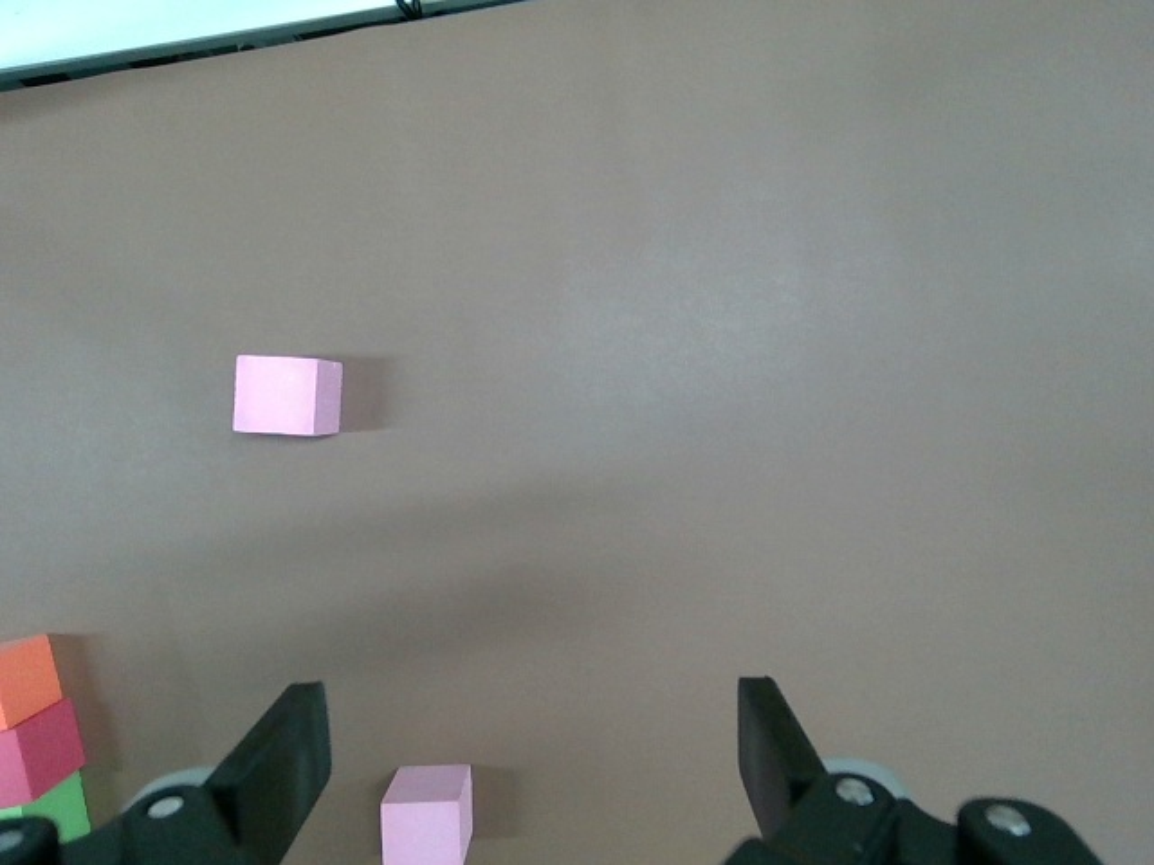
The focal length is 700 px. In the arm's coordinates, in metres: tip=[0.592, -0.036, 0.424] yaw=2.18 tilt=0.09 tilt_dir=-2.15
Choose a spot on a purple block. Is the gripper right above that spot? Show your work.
Purple block: pixel (285, 395)
Spot straight below the gripper: (581, 489)
Error right in the picture ≈ -0.221 m
Error up in the picture ≈ 0.081 m
Picture right, in the arm's axes = (cos(yaw), sin(yaw)) = (cos(2.18), sin(2.18)) = (-0.572, 0.820)
Picture up, in the arm's axes = (-sin(yaw), cos(yaw)) = (-0.820, -0.572)
Move = error right × picture right + error up × picture up = -0.221 × (-0.572, 0.820) + 0.081 × (-0.820, -0.572) = (0.060, -0.228) m
Goal = tip + move = (0.592, -0.036) + (0.060, -0.228) = (0.652, -0.264) m
Distance to move = √(0.060² + (-0.228)²) = 0.236 m
Lined up (within 0.02 m)? 0.236 ≥ 0.02, so no
